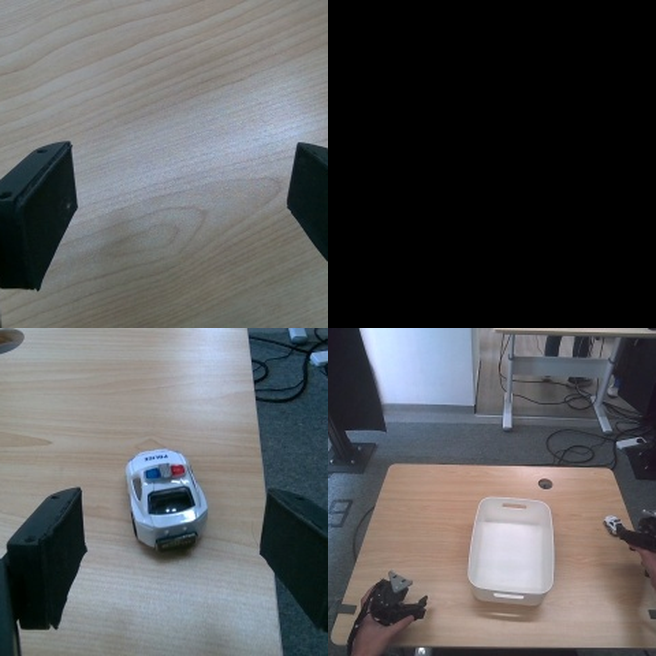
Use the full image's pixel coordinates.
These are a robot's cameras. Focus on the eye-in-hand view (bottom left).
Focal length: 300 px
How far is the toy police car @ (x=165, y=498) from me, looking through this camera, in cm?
15.3 cm
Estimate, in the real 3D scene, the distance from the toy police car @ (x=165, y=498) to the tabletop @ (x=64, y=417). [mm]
126 mm
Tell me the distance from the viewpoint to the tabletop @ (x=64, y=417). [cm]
22.9 cm
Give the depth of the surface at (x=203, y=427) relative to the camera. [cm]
22.4 cm
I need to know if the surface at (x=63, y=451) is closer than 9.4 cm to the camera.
No
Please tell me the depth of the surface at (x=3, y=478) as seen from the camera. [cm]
19.6 cm
